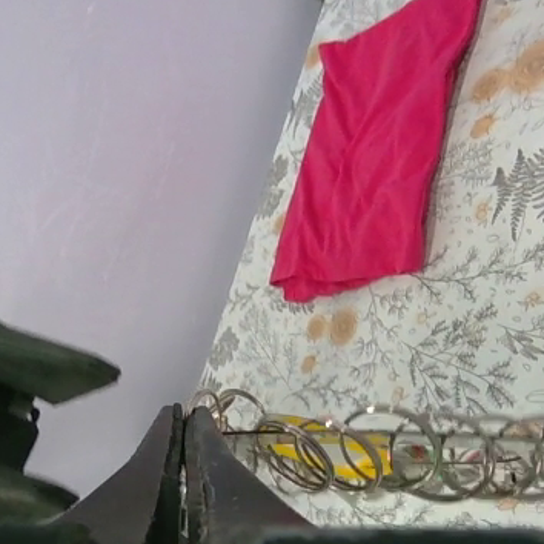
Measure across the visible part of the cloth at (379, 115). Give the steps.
Actual size ≈ 30.0 cm
Edge pixels: (341, 291), (404, 6)
Size in pixels = sqrt((404 - 341)^2 + (291 - 6)^2) = 292 px
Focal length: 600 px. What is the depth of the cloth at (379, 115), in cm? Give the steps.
Depth = focal length * actual size / size in pixels = 600 * 30.0 / 292 = 61.6 cm
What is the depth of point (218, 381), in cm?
76.1
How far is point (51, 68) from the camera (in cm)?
73.7
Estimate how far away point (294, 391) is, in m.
0.622
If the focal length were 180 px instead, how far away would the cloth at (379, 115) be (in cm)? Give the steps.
Depth = focal length * actual size / size in pixels = 180 * 30.0 / 292 = 18.5 cm
